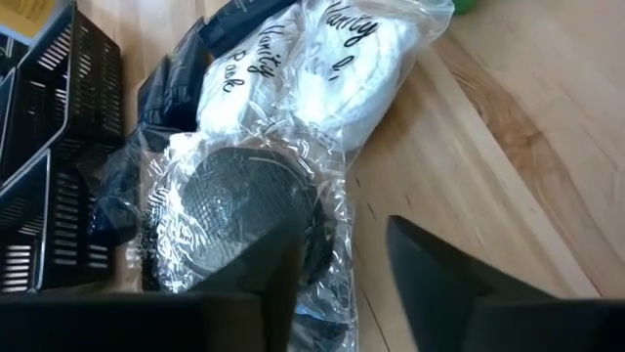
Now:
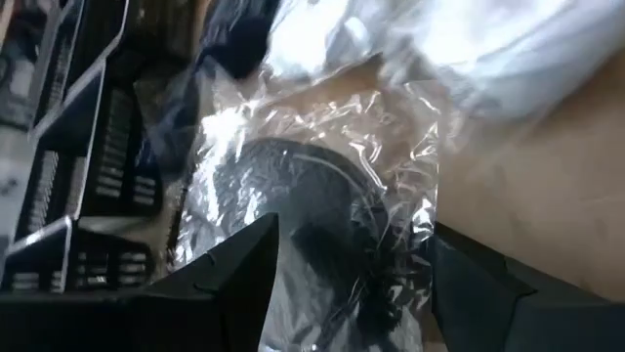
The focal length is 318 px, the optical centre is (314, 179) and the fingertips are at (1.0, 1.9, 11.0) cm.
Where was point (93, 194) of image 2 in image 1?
[52, 264]
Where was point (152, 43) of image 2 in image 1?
[89, 128]
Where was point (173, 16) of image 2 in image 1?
[107, 102]
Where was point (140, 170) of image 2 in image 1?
[93, 237]
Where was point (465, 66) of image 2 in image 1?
[318, 123]
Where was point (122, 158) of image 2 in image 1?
[74, 231]
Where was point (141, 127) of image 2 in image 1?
[87, 201]
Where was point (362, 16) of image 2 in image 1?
[258, 102]
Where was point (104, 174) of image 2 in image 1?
[60, 247]
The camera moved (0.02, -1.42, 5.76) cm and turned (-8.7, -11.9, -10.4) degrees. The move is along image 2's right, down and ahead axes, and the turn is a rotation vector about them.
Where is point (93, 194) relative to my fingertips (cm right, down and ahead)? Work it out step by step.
Same point in image 1: (52, 264)
Lens distortion: small
Corrected for the turn = (52, 264) rotated by (8.7, 11.9, 10.4) degrees = (146, 171)
Disparity in x = 146 - 93 = 53 px
Pixels from centre = 146 - 314 = -168 px
Depth = (focal length * move right - pixels from centre * move ahead) / disparity = (318 * 0.02 - (-168) * 5.76) / 53 = (6.36 - (-967.68)) / 53 = 974.04 / 53 = 18.4 cm
Right of the camera ~ -13.0 cm
Down from the camera ~ 0.9 cm
From the fingertips = (right, down, depth) - fingertips = (-13.0, 0.9, 18.4) - (1.0, 1.9, 11.0) = (-14.0, -1.0, 7.4) cm
If I closed now, would that point be between the fingertips? no
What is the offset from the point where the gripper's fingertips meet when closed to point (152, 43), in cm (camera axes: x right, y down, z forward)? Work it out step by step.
Same point in image 1: (89, 128)
Lens distortion: small
Corrected for the turn = (89, 128) rotated by (8.7, 11.9, 10.4) degrees = (185, 54)
Disparity in x = 185 - 152 = 33 px
Pixels from centre = 185 - 314 = -129 px
Depth = (focal length * move right - pixels from centre * move ahead) / disparity = (318 * 0.02 - (-129) * 5.76) / 33 = (6.36 - (-743.04)) / 33 = 749.4 / 33 = 22.7 cm
Right of the camera ~ -11.7 cm
Down from the camera ~ -9.8 cm
From the fingertips = (right, down, depth) - fingertips = (-11.7, -9.8, 22.7) - (1.0, 1.9, 11.0) = (-12.7, -11.7, 11.7) cm
If I closed now, would that point be between the fingertips? no
